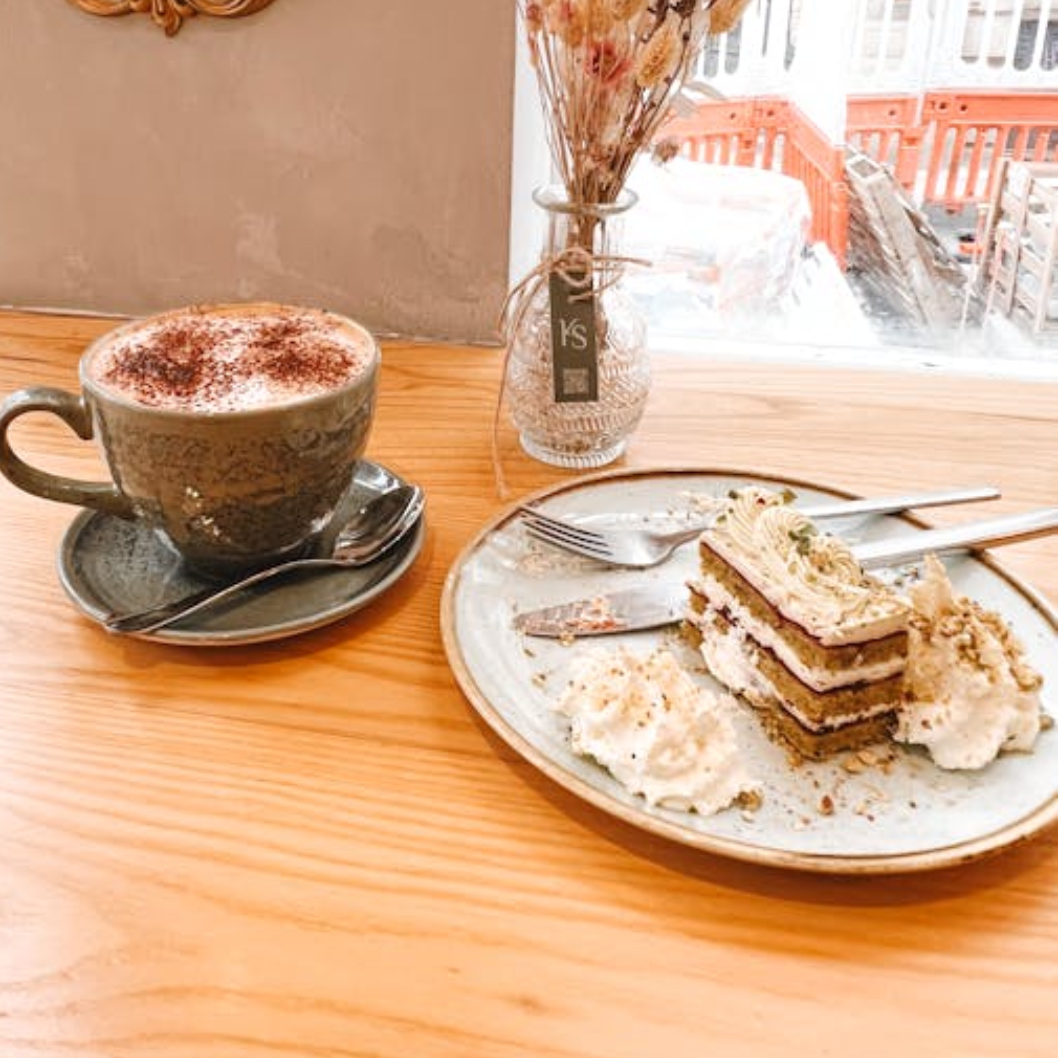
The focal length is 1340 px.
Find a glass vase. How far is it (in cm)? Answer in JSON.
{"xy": [610, 338], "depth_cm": 62.4}
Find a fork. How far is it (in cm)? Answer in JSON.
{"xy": [669, 541], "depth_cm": 54.5}
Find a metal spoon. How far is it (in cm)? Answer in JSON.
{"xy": [344, 554], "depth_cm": 53.0}
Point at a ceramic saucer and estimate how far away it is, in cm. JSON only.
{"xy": [248, 619], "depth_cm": 50.0}
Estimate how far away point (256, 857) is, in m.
0.42
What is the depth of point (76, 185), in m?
0.81
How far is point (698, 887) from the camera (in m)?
0.41
